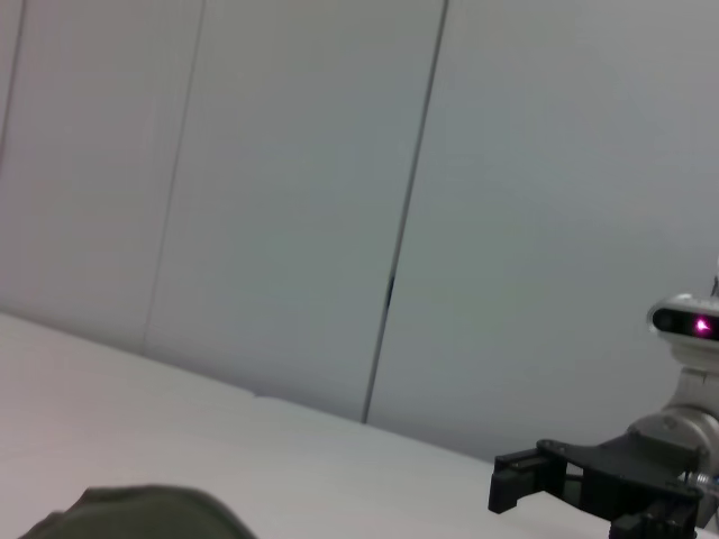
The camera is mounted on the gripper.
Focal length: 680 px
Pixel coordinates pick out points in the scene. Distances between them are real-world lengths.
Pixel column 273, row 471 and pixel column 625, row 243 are 47.8 cm apart.
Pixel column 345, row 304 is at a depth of 93.1 cm.
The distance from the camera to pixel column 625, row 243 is 80.6 cm.
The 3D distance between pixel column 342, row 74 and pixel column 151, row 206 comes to 35.5 cm.
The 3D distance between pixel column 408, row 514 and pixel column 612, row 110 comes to 52.4 cm.
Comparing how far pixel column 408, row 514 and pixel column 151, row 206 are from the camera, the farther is pixel column 151, row 206.
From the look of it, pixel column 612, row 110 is 81.5 cm from the camera.
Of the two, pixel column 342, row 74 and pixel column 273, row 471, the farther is pixel column 342, row 74.
